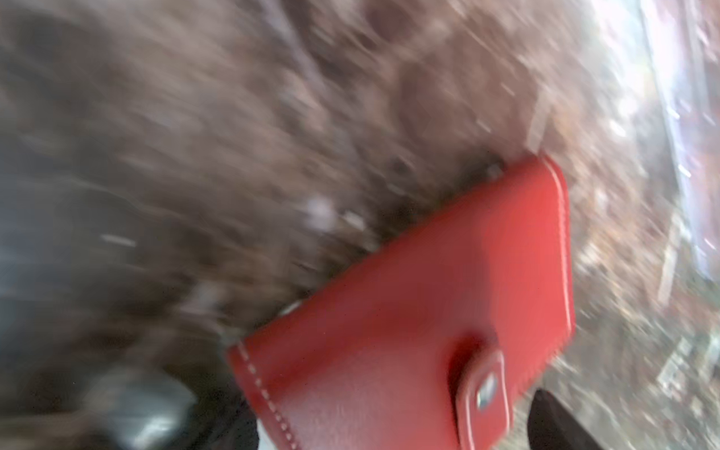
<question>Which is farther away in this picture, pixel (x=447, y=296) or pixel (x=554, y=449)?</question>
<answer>pixel (x=447, y=296)</answer>
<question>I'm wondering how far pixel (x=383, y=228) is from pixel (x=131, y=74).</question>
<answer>roughly 6.8cm</answer>
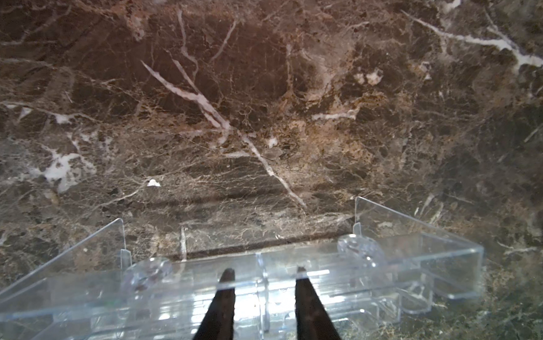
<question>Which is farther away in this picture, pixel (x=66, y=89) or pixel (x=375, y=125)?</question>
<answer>pixel (x=375, y=125)</answer>
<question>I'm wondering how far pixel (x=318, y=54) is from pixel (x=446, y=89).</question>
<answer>roughly 13.6cm</answer>
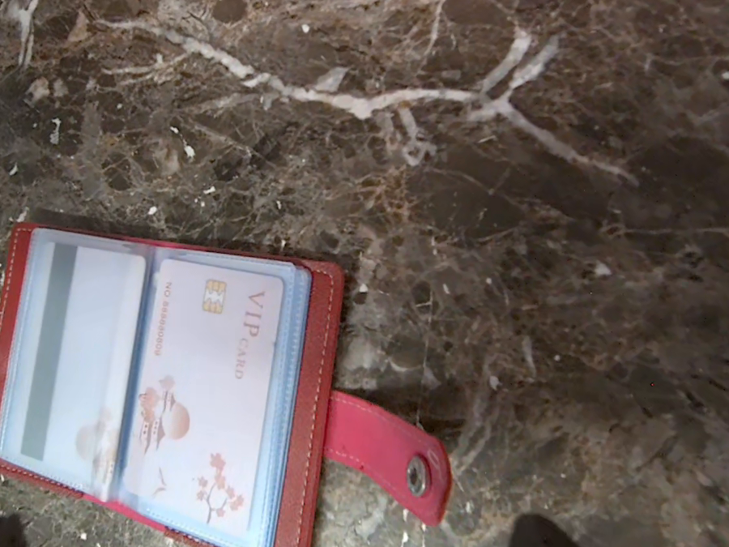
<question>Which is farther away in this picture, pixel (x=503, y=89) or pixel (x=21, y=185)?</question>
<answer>pixel (x=21, y=185)</answer>
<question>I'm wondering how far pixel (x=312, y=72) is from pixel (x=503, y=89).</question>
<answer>roughly 7.0cm</answer>
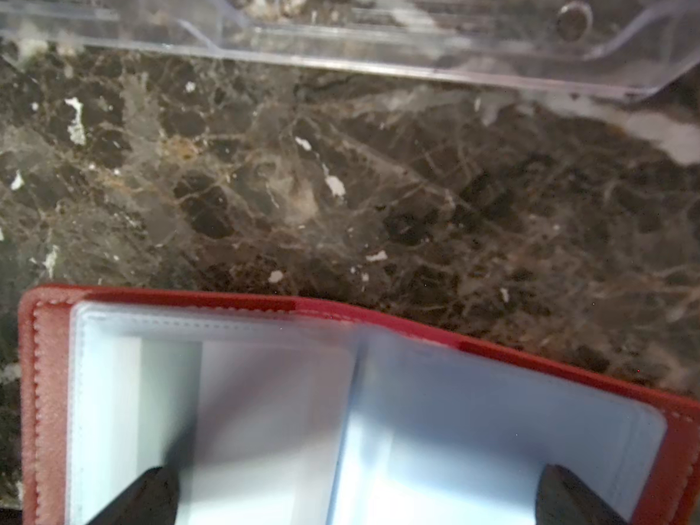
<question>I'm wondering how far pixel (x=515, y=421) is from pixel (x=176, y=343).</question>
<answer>roughly 7.7cm</answer>
